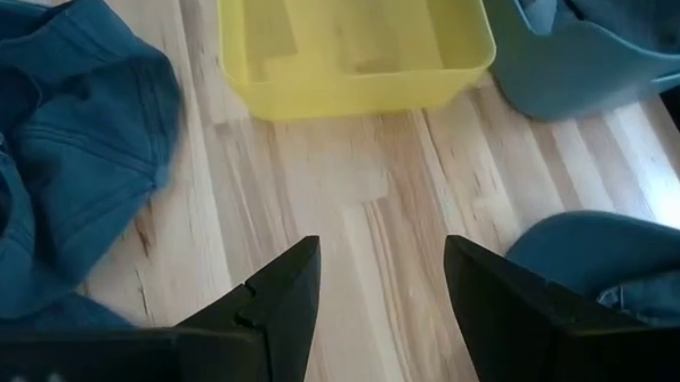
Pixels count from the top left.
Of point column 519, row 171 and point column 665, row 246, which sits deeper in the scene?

point column 519, row 171

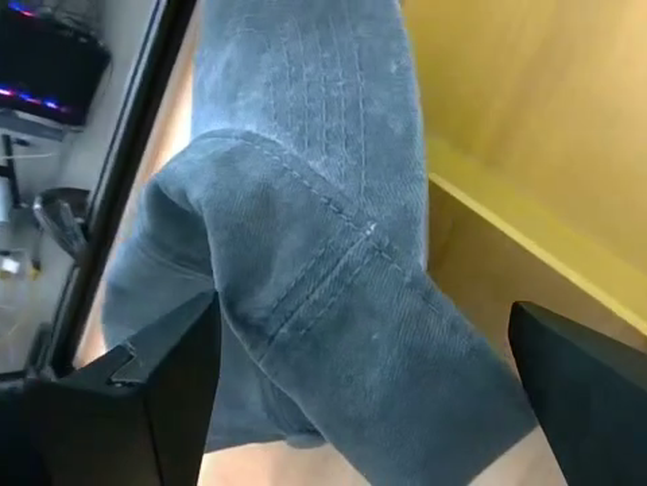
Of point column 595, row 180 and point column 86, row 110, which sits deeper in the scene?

point column 86, row 110

